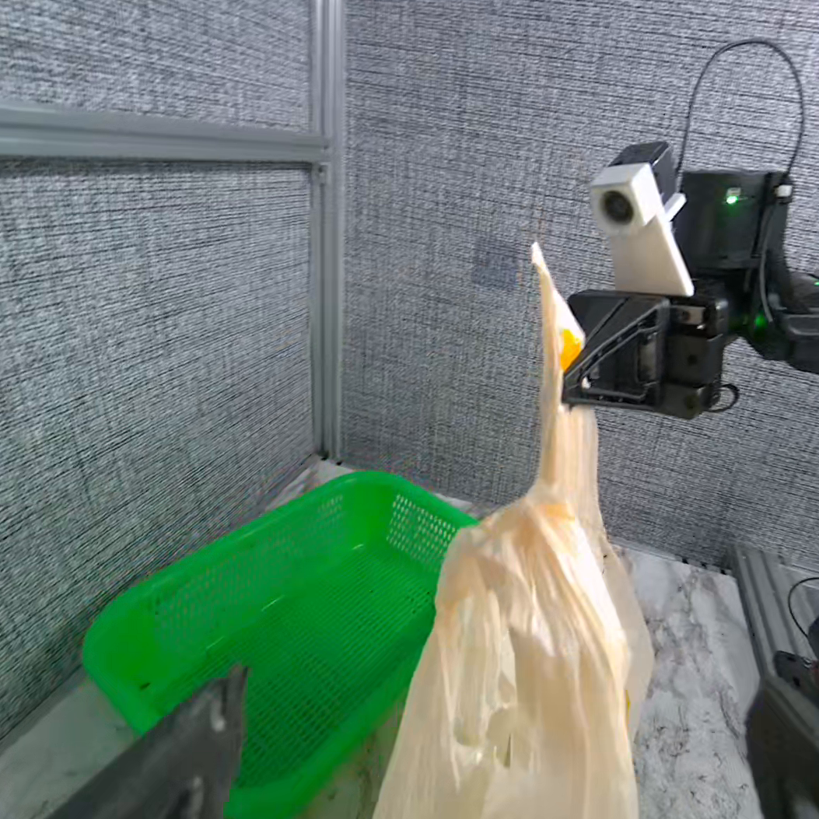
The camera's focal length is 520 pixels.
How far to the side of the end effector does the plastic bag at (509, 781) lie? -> Right by 1.1 centimeters
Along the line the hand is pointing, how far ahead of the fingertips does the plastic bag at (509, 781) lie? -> 6.2 centimeters
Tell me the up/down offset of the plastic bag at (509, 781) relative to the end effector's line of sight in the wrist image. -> Down by 13.4 centimeters
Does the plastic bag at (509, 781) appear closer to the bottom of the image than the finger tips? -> Yes
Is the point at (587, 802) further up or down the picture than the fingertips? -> Down
